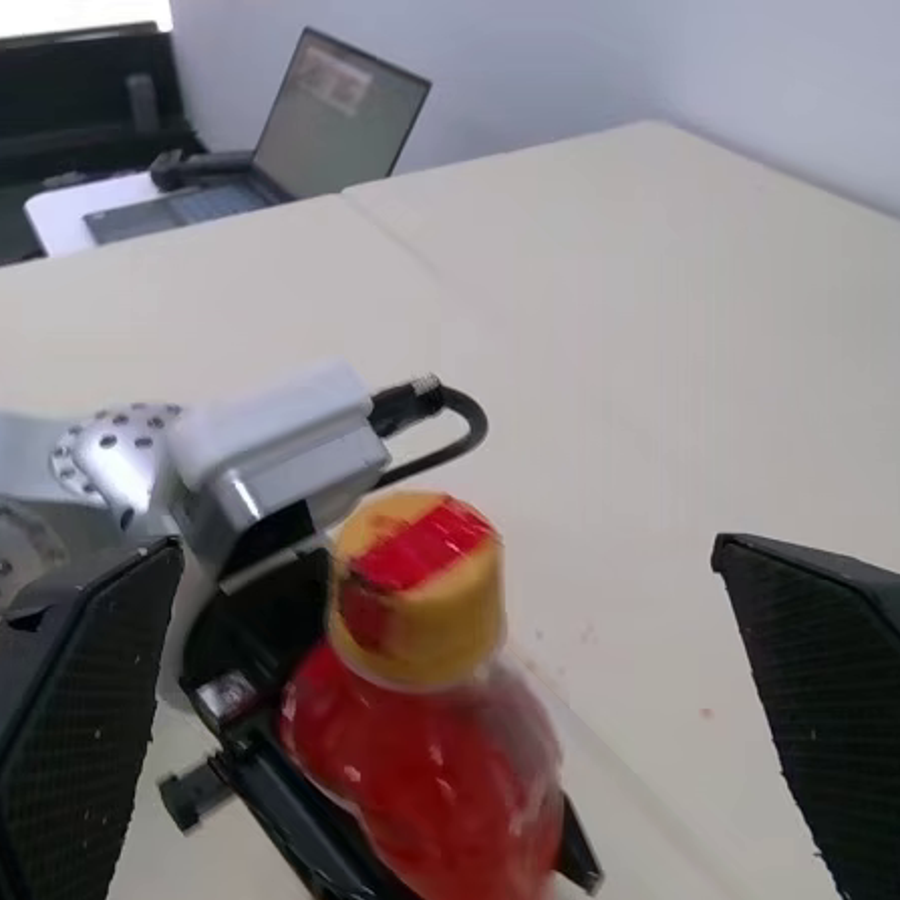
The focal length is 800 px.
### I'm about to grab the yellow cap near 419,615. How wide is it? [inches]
Looks like 1.1 inches.

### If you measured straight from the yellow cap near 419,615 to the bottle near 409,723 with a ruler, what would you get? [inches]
Somewhere around 1.1 inches.

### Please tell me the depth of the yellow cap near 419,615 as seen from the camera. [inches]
About 4.8 inches.

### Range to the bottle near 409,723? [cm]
13.9 centimetres, roughly.

